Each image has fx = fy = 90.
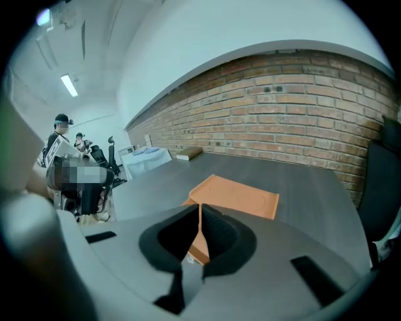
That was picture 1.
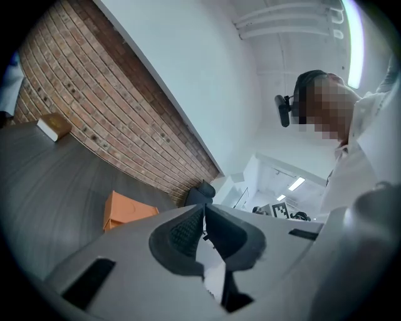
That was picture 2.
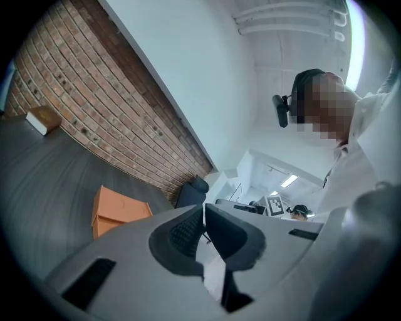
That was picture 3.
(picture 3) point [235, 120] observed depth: 126 cm.
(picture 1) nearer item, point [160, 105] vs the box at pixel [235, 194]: The box at pixel [235, 194].
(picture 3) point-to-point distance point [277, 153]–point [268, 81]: 128 cm.
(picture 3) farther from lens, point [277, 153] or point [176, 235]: Point [277, 153].
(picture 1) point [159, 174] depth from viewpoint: 61 cm.
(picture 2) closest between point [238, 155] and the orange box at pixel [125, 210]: The orange box at pixel [125, 210].
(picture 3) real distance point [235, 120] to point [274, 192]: 497 cm.
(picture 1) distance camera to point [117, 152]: 269 cm.
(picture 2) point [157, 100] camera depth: 60 cm.
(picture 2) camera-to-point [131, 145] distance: 60 cm.
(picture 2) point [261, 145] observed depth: 159 cm.
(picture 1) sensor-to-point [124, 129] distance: 278 cm.
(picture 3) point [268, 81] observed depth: 113 cm.
